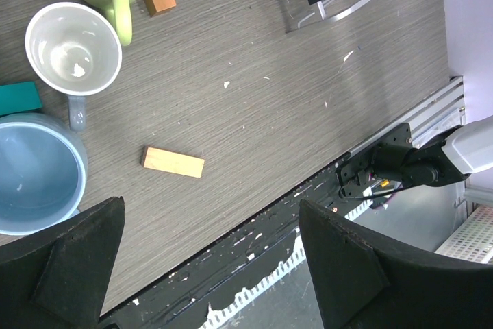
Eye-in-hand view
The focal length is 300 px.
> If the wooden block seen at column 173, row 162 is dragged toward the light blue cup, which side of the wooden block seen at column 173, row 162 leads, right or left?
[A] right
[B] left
B
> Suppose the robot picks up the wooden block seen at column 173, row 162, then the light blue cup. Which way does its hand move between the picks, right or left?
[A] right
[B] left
B
